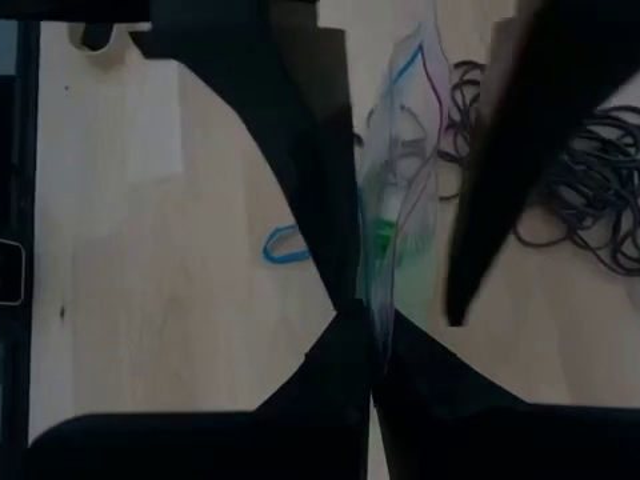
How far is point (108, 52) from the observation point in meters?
0.329

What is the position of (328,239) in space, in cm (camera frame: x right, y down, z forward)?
(0.2, 0.0, 10.4)

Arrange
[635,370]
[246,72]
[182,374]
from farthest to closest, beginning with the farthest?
[182,374] > [635,370] > [246,72]

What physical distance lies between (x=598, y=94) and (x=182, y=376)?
26.6 cm

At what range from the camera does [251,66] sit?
0.260 ft

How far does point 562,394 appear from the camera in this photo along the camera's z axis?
0.236 m

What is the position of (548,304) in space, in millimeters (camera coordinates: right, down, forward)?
(132, 37, 246)

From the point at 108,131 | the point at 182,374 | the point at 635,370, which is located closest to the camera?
the point at 635,370

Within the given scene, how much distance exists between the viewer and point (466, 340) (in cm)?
25.0

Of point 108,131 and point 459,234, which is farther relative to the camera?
point 108,131

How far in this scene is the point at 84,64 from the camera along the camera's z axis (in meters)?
0.338

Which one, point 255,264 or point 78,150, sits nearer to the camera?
point 255,264

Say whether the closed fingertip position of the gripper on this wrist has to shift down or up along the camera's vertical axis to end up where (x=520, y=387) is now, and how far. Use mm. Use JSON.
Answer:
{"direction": "down", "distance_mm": 63}

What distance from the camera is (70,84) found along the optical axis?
337 mm

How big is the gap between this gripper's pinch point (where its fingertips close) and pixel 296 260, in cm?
17.0

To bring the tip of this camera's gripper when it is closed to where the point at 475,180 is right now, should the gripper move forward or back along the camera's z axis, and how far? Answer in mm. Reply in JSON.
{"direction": "back", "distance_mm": 22}

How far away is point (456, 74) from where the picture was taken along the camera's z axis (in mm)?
285

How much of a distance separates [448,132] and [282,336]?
0.167 m

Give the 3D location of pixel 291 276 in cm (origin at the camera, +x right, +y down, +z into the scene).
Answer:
(-1.8, 2.3, 27.5)

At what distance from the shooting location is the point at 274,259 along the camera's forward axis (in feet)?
0.911

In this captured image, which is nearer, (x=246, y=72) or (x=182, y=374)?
(x=246, y=72)

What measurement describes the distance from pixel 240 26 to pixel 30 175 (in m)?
0.324

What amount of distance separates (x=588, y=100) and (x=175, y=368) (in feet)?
0.874

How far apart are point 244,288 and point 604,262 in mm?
213

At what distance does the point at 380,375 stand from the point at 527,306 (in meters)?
0.198

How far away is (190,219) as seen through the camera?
0.295m

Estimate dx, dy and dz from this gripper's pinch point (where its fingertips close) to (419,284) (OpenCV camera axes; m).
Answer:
(0.048, 0.007, 0.150)
